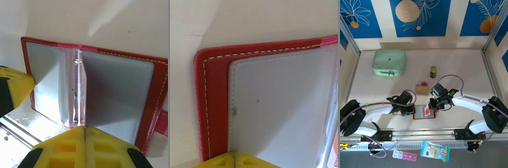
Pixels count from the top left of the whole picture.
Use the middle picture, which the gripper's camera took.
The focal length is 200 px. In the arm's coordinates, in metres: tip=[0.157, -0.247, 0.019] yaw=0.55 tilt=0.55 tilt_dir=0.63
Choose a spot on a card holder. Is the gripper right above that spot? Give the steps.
Card holder: pixel (213, 94)
Going straight down, the gripper lands at: (231, 158)
Offset right in the picture ≈ -0.008 m
Offset up in the picture ≈ 0.037 m
Picture right, in the arm's axes = (cos(yaw), sin(yaw)) = (cos(0.55), sin(0.55)) = (0.853, 0.523)
Picture up, in the arm's axes = (-sin(yaw), cos(yaw)) = (-0.523, 0.853)
Move = offset right × picture right + offset up × picture up = -0.008 × (0.853, 0.523) + 0.037 × (-0.523, 0.853) = (-0.026, 0.027) m
Goal = tip + move = (0.157, -0.247) + (-0.026, 0.027) = (0.131, -0.220) m
Distance to move = √((-0.026)² + 0.027²) = 0.037 m
Lined up (within 0.02 m)? 0.037 ≥ 0.02, so no
